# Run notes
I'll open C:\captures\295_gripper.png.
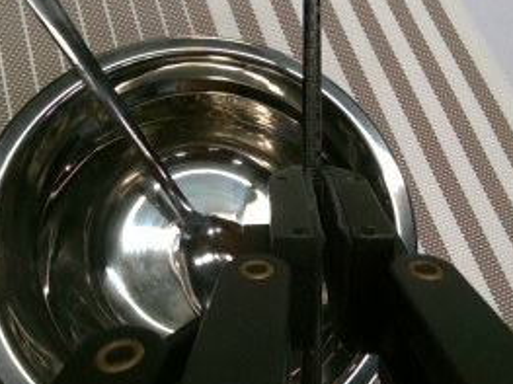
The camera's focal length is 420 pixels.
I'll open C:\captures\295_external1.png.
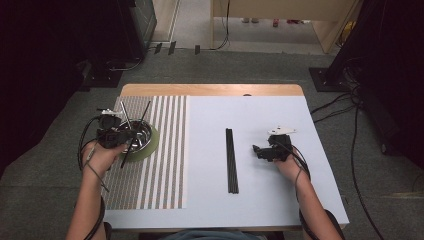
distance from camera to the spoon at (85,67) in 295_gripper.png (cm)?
13.9 cm

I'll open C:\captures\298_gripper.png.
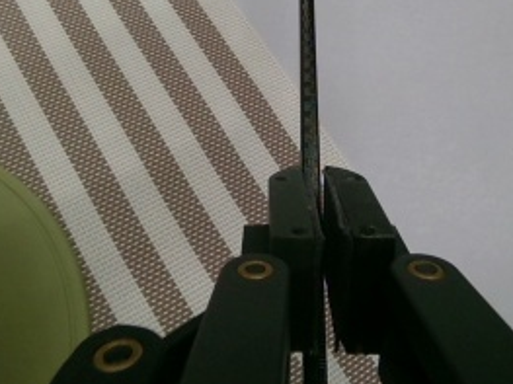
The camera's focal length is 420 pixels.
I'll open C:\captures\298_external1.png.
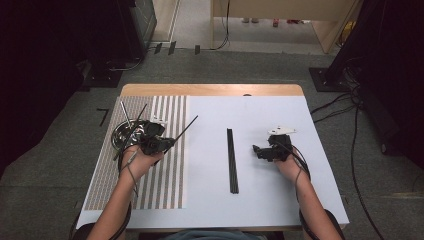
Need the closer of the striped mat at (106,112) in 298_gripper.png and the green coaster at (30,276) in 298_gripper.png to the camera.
the green coaster

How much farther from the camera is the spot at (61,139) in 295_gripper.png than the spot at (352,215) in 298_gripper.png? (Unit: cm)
6.2 cm

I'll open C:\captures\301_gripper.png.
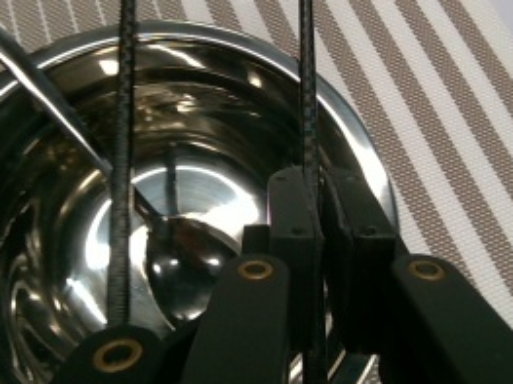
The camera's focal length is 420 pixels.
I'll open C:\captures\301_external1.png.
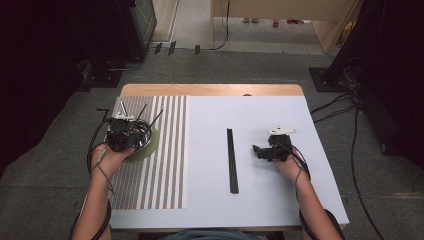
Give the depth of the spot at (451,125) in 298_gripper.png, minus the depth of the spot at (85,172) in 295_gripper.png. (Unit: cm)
2.9 cm

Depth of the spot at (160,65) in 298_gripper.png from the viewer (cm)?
17.8 cm

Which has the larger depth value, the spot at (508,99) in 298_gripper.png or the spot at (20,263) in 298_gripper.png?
the spot at (508,99) in 298_gripper.png

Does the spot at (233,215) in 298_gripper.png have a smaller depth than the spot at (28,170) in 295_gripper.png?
no

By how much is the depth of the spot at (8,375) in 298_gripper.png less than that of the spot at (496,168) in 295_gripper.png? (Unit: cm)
7.7 cm

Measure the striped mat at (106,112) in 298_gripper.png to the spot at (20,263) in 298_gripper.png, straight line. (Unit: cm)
6.4 cm

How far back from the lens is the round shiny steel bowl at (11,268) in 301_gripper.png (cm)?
14.2 cm

